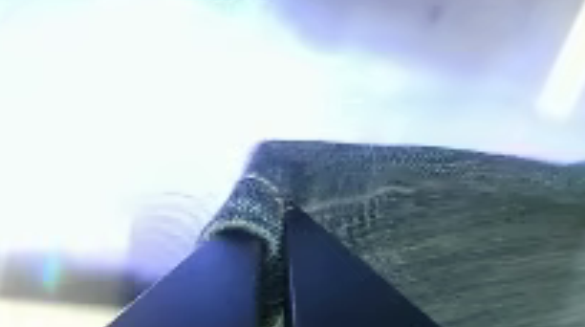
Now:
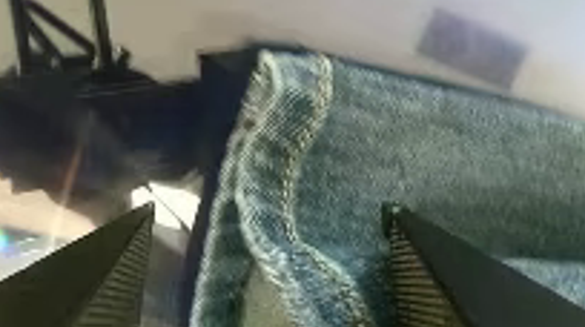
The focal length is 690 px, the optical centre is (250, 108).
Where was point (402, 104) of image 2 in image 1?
moved
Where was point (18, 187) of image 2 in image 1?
out of view
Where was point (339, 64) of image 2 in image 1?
moved
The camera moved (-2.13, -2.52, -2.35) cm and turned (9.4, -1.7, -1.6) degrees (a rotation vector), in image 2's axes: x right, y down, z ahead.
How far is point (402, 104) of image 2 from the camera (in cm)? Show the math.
Same point in image 1: it moved, so can't triangulate
Depth ≈ 19.2 cm
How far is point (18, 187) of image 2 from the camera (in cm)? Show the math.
Same point in image 1: out of view, so can't triangulate
Depth ≈ 17.9 cm
